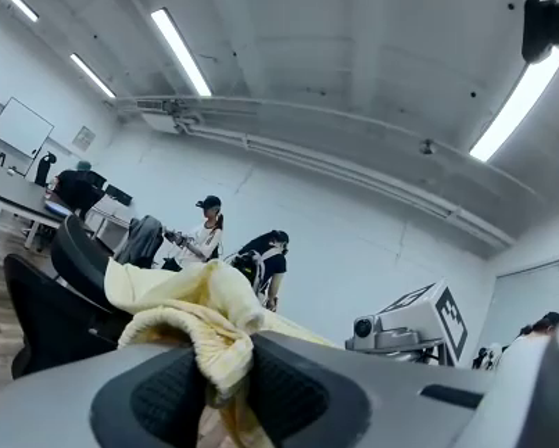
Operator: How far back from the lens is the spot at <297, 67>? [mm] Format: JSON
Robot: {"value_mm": 2522}
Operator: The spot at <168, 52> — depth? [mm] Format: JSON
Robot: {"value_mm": 2324}
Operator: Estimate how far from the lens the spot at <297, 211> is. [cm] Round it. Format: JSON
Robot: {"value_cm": 302}
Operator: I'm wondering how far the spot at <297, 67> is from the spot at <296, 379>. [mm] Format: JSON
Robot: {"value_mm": 3280}
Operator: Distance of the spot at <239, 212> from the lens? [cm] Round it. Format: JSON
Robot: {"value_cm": 308}
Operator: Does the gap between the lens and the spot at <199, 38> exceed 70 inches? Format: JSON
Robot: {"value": true}
